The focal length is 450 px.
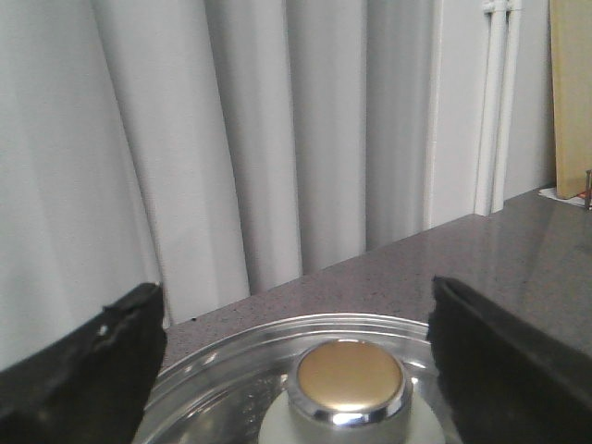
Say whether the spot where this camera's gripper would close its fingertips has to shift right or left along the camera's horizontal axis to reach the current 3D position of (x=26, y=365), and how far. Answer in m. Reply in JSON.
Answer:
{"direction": "left", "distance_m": 0.041}

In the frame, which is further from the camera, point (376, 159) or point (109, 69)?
point (376, 159)

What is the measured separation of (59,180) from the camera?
17.28 inches

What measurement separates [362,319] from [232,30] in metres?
0.391

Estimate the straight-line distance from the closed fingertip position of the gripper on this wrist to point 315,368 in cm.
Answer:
6.8

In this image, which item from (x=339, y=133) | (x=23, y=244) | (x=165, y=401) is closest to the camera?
(x=165, y=401)

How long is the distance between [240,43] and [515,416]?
0.534m

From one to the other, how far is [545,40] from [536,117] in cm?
14.1

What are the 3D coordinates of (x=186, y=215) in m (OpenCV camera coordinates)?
(-0.130, 0.013, 0.537)

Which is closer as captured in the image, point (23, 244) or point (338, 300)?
point (23, 244)

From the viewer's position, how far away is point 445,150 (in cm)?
76.7

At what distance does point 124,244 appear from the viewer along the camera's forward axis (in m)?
0.495

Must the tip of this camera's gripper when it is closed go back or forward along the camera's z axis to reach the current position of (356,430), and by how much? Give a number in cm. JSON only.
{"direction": "forward", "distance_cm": 3.6}

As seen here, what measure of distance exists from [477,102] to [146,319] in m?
0.788

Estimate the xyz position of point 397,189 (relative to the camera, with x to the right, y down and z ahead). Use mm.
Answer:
(165, -24, 746)

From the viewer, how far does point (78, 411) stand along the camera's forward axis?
0.217 ft

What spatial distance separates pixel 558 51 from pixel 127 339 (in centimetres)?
94.3

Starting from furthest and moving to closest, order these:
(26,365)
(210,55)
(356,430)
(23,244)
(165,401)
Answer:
1. (210,55)
2. (23,244)
3. (165,401)
4. (356,430)
5. (26,365)

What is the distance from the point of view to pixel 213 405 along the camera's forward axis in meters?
0.264

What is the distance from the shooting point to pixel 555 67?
0.842 meters

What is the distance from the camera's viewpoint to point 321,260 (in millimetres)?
712

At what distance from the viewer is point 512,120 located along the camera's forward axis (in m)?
0.830

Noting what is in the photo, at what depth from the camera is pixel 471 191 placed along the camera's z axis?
2.756 ft

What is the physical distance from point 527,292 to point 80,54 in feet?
1.890

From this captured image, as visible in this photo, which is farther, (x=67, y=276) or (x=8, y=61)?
(x=67, y=276)

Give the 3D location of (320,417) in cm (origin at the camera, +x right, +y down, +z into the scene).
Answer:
(0.8, 7.3, 15.7)

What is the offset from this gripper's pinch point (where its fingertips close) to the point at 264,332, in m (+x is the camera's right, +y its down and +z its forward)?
(-0.020, 0.050, 0.178)
